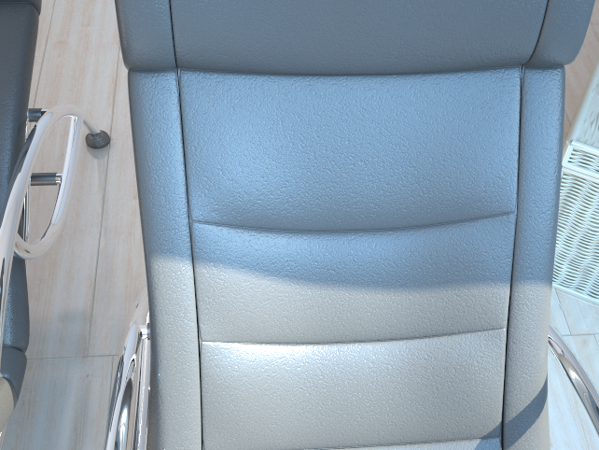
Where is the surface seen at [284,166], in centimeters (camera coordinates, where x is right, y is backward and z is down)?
(-2, -134, -9)

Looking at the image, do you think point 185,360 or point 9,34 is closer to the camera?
point 185,360

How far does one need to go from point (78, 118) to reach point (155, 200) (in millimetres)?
989

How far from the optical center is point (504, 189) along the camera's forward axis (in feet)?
4.45

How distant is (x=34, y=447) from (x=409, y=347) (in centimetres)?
97

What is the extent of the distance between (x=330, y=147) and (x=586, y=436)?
111cm

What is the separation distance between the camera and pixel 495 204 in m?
1.36

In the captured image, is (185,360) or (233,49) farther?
(185,360)

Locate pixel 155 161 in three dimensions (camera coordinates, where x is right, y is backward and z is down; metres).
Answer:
(-0.22, -1.29, -0.10)

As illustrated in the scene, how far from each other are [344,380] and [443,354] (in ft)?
0.58

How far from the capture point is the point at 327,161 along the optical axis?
135cm

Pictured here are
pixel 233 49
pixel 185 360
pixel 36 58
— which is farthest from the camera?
pixel 36 58

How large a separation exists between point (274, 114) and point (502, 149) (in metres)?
0.38

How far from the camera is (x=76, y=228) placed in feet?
7.67

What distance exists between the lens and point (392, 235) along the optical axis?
1.39 meters

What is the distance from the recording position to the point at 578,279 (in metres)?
2.23

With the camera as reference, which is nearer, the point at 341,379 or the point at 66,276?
the point at 341,379

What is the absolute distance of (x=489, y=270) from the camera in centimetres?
137

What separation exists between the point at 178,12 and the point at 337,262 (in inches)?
18.8

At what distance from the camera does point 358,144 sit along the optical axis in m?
1.35

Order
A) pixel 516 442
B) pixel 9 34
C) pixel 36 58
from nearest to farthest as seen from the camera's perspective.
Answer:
1. pixel 516 442
2. pixel 9 34
3. pixel 36 58

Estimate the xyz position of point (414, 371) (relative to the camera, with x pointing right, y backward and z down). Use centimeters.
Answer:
(20, -143, 25)

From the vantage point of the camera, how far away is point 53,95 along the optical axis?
2691mm
